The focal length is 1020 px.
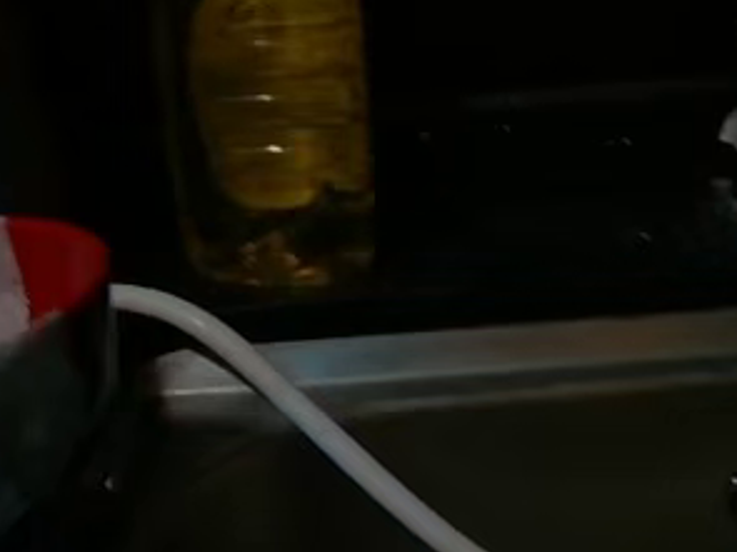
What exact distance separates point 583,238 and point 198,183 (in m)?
0.166

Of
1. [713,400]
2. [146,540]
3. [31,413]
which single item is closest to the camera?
[31,413]

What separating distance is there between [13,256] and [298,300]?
0.139 meters

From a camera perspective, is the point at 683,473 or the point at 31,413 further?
the point at 683,473

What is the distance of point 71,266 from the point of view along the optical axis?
0.273 m

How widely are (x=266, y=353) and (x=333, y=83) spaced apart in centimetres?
11.1

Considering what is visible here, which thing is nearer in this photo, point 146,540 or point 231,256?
point 146,540

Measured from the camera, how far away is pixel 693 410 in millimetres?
395

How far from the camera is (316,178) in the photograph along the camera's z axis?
0.423 m

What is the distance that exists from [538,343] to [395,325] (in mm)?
57

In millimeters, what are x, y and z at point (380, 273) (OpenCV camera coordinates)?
(4, -1, 429)

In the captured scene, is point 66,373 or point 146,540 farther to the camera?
point 146,540

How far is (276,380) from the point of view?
1.254 ft

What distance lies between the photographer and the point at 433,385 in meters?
0.394

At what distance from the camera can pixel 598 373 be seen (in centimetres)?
39.4

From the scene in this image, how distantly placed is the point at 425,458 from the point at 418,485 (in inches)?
0.48

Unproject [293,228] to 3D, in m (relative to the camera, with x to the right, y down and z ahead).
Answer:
(-0.033, -0.020, 0.428)

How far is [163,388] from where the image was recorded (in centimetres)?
39.7

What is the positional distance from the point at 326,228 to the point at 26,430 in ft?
0.718

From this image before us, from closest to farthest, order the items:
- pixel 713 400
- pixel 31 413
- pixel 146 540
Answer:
pixel 31 413
pixel 146 540
pixel 713 400

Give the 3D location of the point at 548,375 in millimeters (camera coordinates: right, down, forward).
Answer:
(69, 39, 394)

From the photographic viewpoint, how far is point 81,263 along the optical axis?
26.5 cm

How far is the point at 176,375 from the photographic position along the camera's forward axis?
1.312ft
